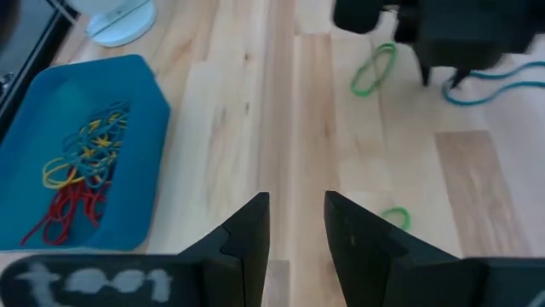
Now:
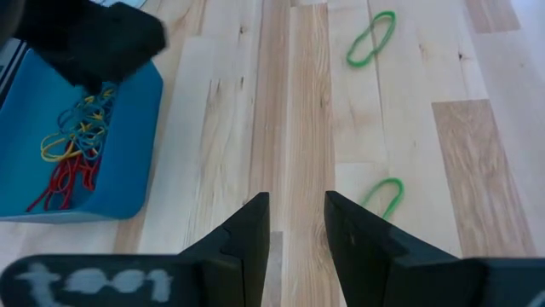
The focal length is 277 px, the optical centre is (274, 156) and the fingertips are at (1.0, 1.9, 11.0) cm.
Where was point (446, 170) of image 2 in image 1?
[450, 200]
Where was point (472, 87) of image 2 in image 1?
[473, 120]
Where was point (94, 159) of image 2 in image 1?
[98, 187]
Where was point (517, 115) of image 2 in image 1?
[517, 147]
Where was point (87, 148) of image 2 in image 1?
[90, 175]
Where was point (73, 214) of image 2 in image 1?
[77, 249]
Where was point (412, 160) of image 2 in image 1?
[417, 189]
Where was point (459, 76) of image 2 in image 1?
[461, 109]
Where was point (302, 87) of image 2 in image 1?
[307, 114]
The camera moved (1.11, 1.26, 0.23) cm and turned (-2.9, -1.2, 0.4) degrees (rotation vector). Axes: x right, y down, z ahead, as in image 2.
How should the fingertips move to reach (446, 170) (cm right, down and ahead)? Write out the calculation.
In image 1: (450, 200)
Lens distortion: small
With the camera's turn undone = (450, 200) rotated by (2.9, 1.2, -0.4) degrees = (457, 185)
Shift in y = 185 - 170 = 15 px
Pixels from centre = 185 - 156 = 29 px
Depth = (focal length × move down - pixels from centre × move ahead) / shift = (277 × 1.26 - 29 × 0.23) / 15 = (349.02 - 6.67) / 15 = 342.35 / 15 = 22.8 cm
Right of the camera ≈ 14.4 cm
Down from the camera ≈ 1.2 cm
From the fingertips = (right, down, depth) - fingertips = (14.4, 1.2, 22.8) - (1.0, 1.9, 11.0) = (13.4, -0.7, 11.8) cm
Between the fingers? no
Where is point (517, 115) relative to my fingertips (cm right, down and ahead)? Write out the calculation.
In image 1: (517, 147)
Lens distortion: small
With the camera's turn undone = (517, 147) rotated by (2.9, 1.2, -0.4) degrees = (528, 131)
Shift in y = 131 - 115 = 16 px
Pixels from centre = 131 - 156 = -25 px
Depth = (focal length × move down - pixels from centre × move ahead) / shift = (277 × 1.26 - (-25) × 0.23) / 16 = (349.02 - (-5.75)) / 16 = 354.77 / 16 = 22.2 cm
Right of the camera ≈ 19.8 cm
Down from the camera ≈ -3.3 cm
From the fingertips = (right, down, depth) - fingertips = (19.8, -3.3, 22.2) - (1.0, 1.9, 11.0) = (18.8, -5.2, 11.2) cm
Between the fingers? no
